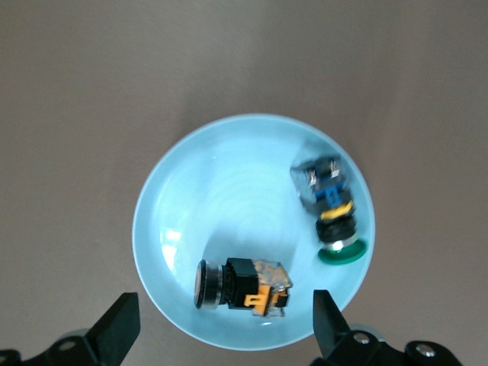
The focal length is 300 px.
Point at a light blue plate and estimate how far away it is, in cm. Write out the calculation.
Pixel: (219, 200)
Edge pixels: (159, 308), (346, 154)
Size in the image = sqrt((346 - 159)**2 + (308 - 154)**2) = 242 px
Real size ~ 18.4 cm
Distance from the camera = focal length * real size / size in the image = 300 * 18.4 / 242 = 22.8 cm
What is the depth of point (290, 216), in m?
0.243
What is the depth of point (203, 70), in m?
0.223
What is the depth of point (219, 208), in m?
0.236
